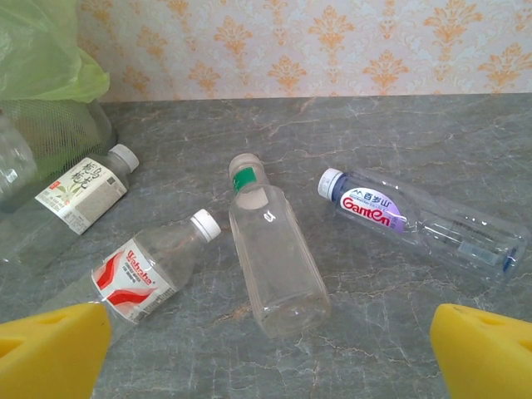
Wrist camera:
Prompt: Would panning the wrist camera slightly right bring the purple-labelled bottle @ [485, 245] nearer the image centre?
Response: Yes

Prompt: If I stand where the camera is, which way do I move my hand to go from the purple-labelled bottle @ [485, 245] to the white cap @ [202, 219], left or right?
Response: Left

